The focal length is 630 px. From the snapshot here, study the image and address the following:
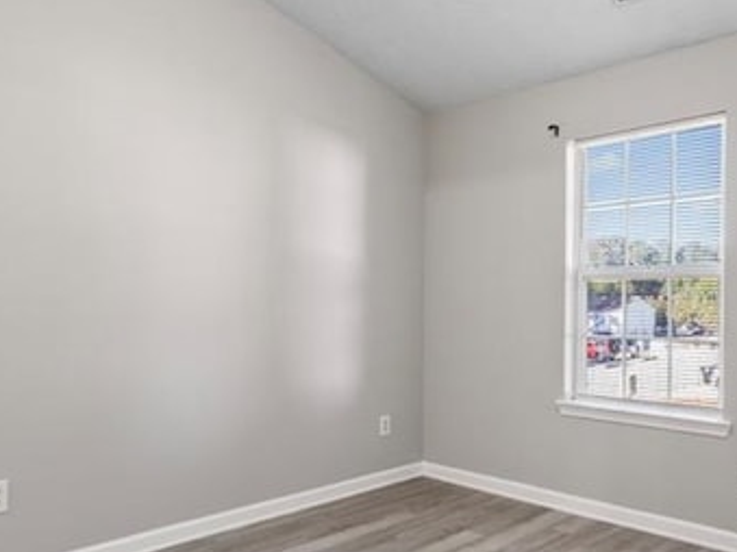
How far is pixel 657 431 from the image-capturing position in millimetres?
3061

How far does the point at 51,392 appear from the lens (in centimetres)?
291

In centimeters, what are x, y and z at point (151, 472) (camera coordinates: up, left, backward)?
(-94, 100, -316)

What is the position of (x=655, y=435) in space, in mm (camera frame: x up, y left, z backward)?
(-833, -1497, -3065)

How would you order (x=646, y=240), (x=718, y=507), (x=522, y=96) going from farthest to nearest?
(x=522, y=96) → (x=646, y=240) → (x=718, y=507)

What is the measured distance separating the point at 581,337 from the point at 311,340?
61.9 inches

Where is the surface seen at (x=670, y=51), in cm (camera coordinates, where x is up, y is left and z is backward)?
(116, -156, -313)

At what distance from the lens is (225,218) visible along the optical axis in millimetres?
3462

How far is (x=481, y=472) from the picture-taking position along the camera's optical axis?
394 centimetres

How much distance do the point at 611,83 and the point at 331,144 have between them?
5.42 feet

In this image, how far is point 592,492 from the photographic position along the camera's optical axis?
3.32 meters

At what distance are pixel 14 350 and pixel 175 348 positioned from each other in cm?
65

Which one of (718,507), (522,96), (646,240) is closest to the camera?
(718,507)

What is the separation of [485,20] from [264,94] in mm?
1249

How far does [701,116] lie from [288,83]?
7.31 ft

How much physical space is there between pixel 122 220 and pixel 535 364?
2.30 metres

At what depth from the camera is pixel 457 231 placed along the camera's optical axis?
4179 millimetres

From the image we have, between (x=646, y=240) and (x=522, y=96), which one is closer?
(x=646, y=240)

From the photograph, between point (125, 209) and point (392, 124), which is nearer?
point (125, 209)

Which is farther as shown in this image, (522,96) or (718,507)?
(522,96)

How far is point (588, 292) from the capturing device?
3.54m

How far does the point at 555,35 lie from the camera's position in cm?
328

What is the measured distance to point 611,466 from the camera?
323 cm
